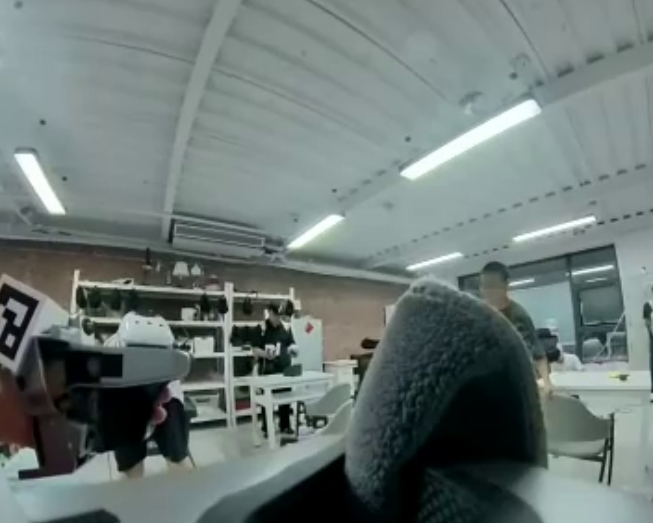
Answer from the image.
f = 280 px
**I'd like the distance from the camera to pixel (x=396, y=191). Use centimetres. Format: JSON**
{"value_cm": 330.7}

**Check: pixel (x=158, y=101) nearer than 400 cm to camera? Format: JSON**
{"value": true}

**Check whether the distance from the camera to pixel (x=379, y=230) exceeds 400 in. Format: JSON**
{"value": false}

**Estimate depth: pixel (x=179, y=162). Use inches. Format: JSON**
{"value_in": 96.4}

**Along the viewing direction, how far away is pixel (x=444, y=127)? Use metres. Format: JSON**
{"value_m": 2.187}

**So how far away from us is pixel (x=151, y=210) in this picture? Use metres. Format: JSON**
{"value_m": 3.522}

